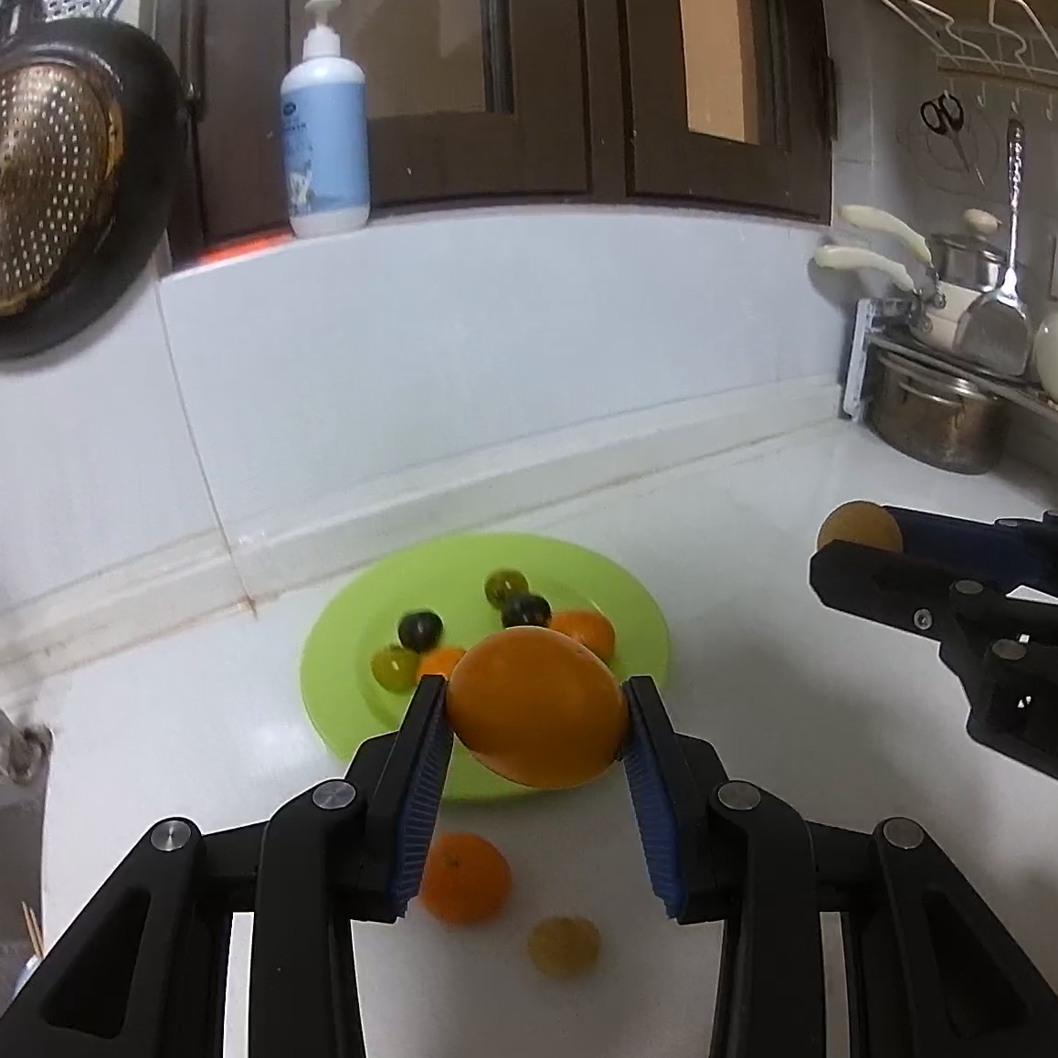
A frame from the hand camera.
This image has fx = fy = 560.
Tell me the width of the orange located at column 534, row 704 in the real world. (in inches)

1.3 inches

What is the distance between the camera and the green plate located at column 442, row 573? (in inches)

15.4 inches

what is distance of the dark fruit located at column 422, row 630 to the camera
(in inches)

12.9 inches

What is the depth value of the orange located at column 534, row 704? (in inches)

3.7 inches

